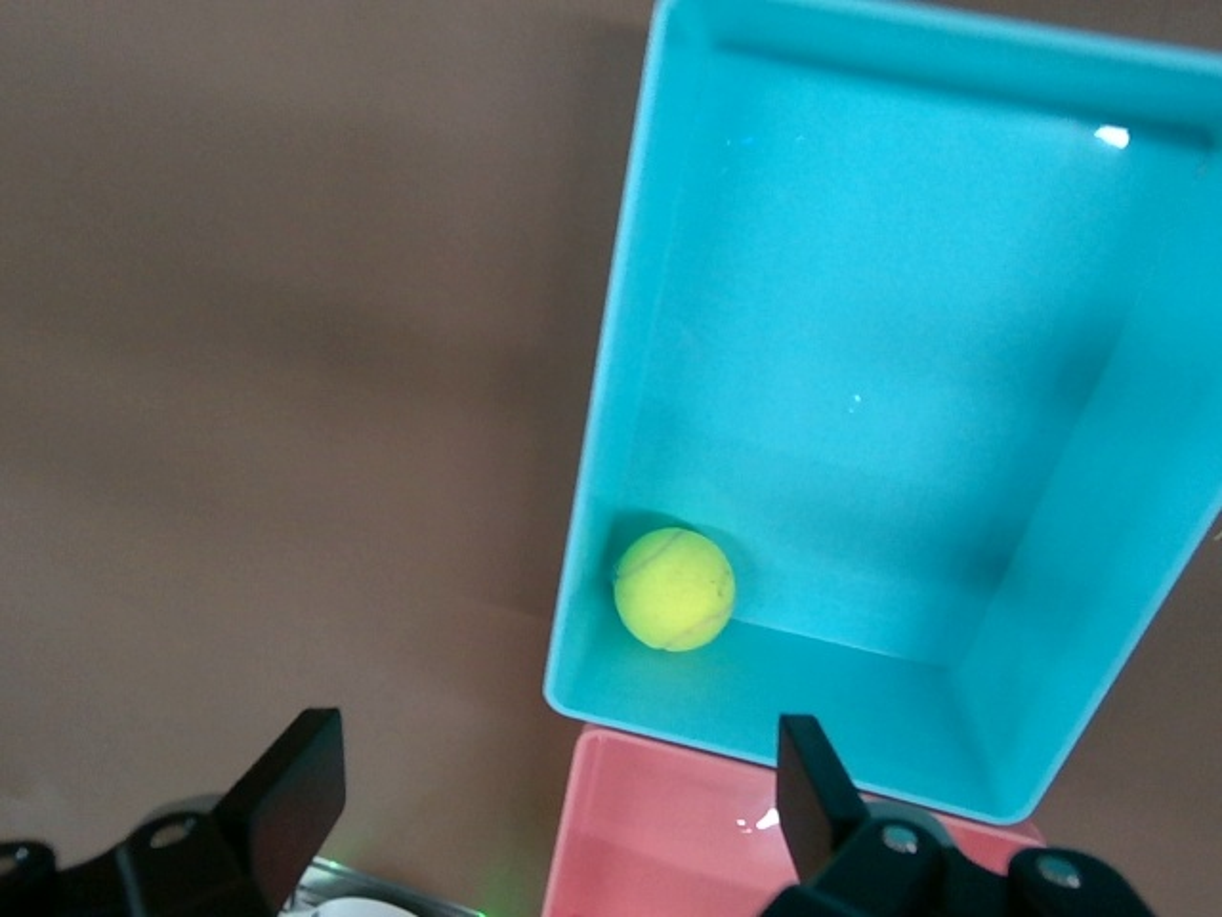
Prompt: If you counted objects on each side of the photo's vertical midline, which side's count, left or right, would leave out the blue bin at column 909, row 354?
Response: left

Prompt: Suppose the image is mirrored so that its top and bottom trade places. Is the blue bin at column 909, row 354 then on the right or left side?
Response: right

